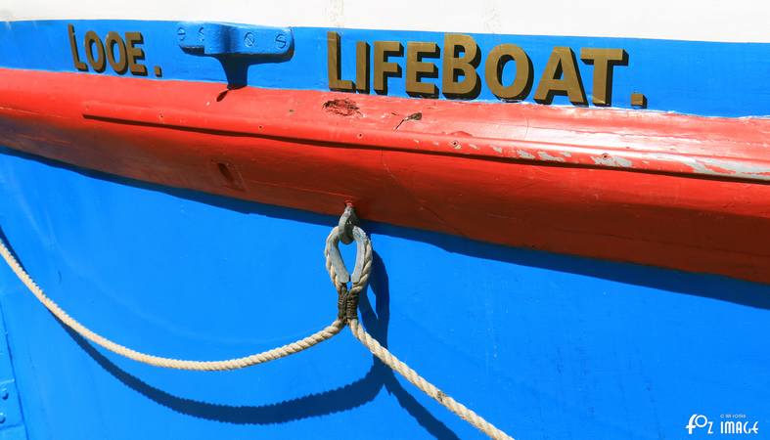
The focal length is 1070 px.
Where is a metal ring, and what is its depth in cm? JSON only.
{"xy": [339, 256], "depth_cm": 149.6}
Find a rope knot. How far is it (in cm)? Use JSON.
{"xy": [340, 268], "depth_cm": 149.9}
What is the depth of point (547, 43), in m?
1.318
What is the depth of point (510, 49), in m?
1.337
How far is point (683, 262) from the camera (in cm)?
129.3
